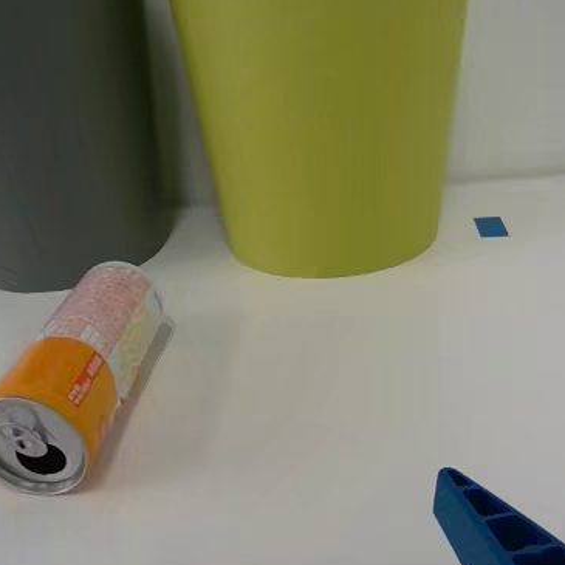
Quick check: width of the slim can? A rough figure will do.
0.05 m

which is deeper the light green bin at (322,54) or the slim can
The light green bin

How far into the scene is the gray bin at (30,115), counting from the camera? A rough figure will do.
0.38 m

